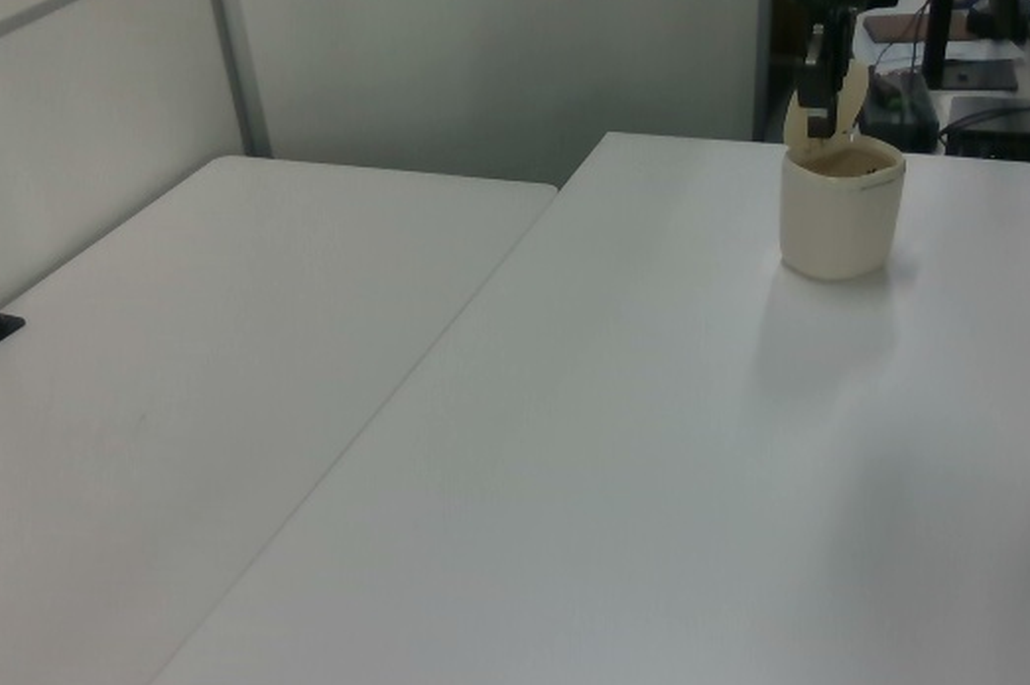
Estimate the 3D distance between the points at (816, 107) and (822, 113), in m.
0.008
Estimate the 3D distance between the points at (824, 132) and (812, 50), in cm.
9.4
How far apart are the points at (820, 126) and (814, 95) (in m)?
0.039
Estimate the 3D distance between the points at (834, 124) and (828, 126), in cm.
0.7
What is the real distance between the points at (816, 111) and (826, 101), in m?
0.031
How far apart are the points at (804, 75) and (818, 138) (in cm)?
9.3
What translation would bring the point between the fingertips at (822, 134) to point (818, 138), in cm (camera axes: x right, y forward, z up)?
-0.5, -0.8, -0.6
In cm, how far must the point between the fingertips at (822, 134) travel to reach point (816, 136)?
1.7
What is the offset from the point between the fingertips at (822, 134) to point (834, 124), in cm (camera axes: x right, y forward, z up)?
0.7, -1.5, 0.5
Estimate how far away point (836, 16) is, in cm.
98.5
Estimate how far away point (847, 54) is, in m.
1.035
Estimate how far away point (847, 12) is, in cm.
102.7
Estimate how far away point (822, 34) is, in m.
0.988
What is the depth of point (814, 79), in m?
0.996
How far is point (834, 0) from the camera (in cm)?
96.9
